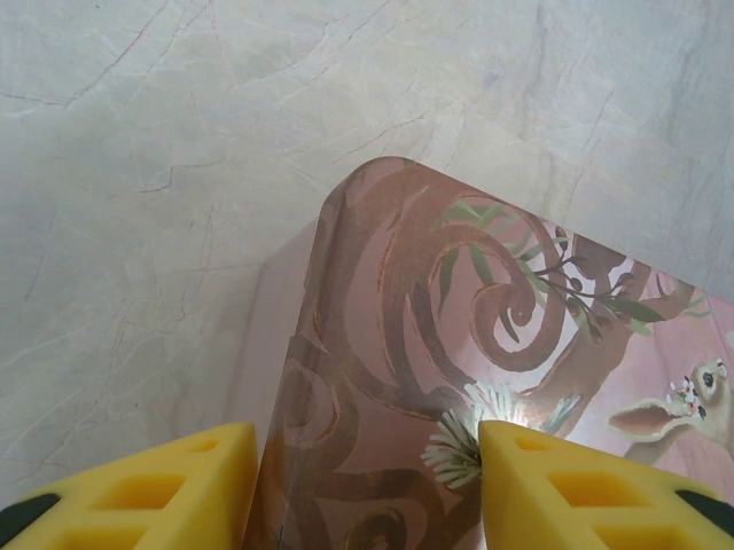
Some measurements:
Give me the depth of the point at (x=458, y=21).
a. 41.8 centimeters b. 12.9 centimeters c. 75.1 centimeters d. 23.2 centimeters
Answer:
d
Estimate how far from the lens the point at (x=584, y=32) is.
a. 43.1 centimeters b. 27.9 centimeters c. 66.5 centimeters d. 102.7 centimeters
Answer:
b
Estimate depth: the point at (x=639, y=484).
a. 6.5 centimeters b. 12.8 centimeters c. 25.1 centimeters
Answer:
a
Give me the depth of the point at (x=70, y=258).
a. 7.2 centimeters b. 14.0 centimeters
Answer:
b
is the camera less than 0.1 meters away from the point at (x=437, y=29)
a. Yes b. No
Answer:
b
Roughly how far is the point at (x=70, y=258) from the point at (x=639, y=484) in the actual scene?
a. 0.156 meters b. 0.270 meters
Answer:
a
